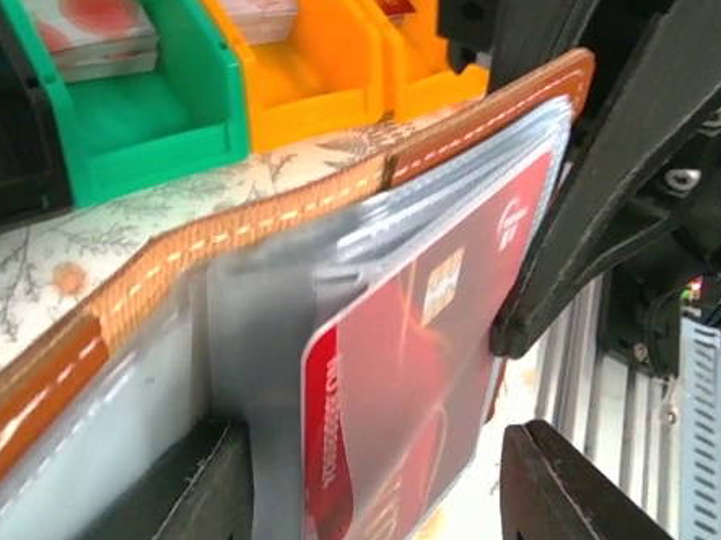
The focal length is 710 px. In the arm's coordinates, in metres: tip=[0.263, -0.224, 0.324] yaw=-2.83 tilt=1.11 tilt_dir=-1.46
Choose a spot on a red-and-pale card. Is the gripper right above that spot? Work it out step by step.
Red-and-pale card: pixel (399, 365)
Going straight down, the gripper lands at: (371, 465)
Gap right in the image ≈ 0.001 m
Gap up in the image ≈ 0.011 m
Image right, in the arm's axes = (cos(yaw), sin(yaw)) = (cos(-2.83), sin(-2.83)) = (-0.952, -0.307)
Image up, in the arm's axes = (-sin(yaw), cos(yaw)) = (0.307, -0.952)
Move = gap right × image right + gap up × image up = 0.001 × (-0.952, -0.307) + 0.011 × (0.307, -0.952) = (0.002, -0.011) m
New position = tip + move = (0.263, -0.224) + (0.002, -0.011) = (0.265, -0.235) m
Distance to move = √(0.002² + (-0.011)²) = 0.011 m
Lined up (within 0.02 m)? 0.011 < 0.02, so yes
